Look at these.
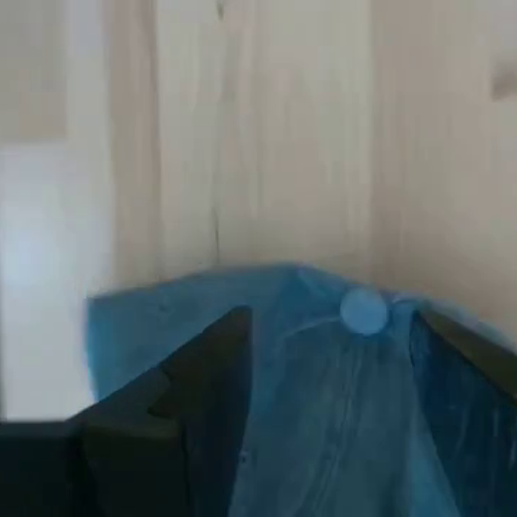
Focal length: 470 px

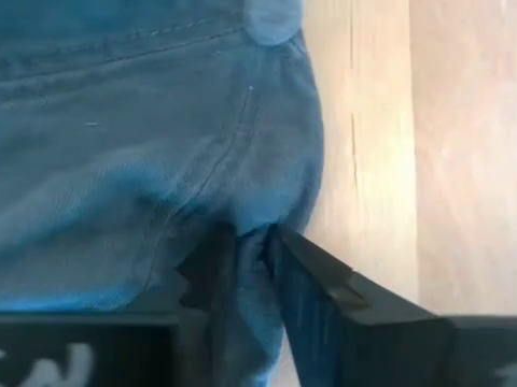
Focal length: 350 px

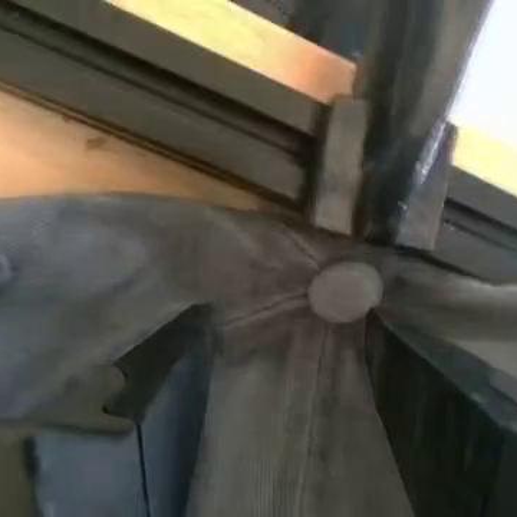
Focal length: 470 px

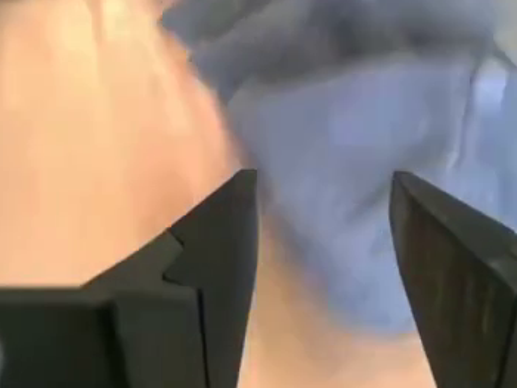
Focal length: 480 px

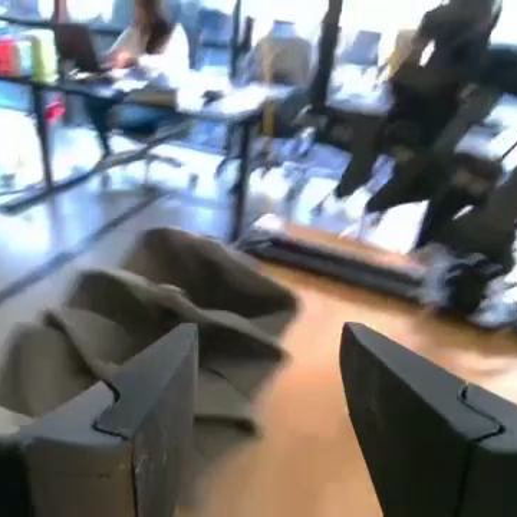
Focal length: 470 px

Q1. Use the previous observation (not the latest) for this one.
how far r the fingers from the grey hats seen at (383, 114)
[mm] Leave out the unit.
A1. 103

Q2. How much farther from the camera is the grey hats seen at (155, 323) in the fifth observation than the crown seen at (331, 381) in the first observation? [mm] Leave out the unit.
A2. 201

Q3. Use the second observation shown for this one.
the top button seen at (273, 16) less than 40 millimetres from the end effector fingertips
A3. Nope

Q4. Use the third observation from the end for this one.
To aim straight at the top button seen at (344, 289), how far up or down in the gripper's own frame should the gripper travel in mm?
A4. up: 7

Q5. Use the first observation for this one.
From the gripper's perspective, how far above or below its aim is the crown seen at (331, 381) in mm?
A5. down: 51

